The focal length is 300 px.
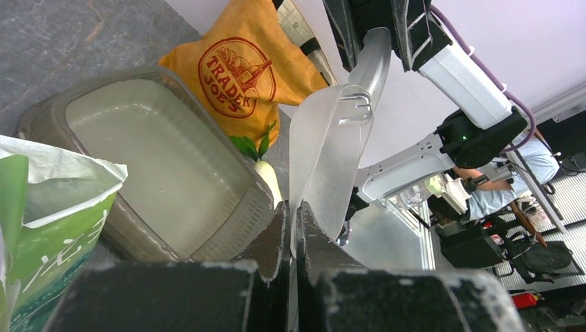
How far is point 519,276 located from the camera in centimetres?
281.9

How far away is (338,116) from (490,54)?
0.739 meters

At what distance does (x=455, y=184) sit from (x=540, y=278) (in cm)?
202.7

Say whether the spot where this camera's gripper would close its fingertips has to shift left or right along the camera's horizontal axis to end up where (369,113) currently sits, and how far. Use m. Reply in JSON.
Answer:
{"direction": "right", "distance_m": 0.048}

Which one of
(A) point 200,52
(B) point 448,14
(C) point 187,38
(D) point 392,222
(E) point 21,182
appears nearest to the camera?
(E) point 21,182

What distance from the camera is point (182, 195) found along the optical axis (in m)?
0.521

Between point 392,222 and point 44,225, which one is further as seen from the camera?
point 392,222

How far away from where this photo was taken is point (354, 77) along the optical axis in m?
0.226

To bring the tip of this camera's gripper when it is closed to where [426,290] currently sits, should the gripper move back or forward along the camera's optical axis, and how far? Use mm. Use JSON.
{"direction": "back", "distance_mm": 118}

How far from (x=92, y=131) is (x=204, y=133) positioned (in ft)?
0.579

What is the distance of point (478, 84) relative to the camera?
42.8cm

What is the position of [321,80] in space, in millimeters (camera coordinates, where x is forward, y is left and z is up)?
(585, -47, 169)

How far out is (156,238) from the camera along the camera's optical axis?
37.4 centimetres

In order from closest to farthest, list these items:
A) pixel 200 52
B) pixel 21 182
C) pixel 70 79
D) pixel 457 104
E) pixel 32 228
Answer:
pixel 21 182 → pixel 32 228 → pixel 457 104 → pixel 70 79 → pixel 200 52

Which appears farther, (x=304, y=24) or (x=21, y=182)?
(x=304, y=24)

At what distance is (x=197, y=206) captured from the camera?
532 mm

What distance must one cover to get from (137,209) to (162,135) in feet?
0.513

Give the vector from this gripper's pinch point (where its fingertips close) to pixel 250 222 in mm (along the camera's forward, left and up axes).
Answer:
(353, 78, -75)

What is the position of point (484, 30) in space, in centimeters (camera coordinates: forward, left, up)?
(68.7, -43.4, 31.8)

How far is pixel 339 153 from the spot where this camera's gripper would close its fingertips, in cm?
4.7

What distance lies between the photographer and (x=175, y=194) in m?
0.514

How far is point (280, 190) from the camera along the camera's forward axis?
705 millimetres

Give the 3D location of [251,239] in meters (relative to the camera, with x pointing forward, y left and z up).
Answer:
(0.483, 0.075, -0.118)

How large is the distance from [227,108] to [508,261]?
11.067 ft

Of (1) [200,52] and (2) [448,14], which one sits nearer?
(1) [200,52]

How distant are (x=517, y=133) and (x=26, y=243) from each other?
602 mm

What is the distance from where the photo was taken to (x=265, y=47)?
1.817ft
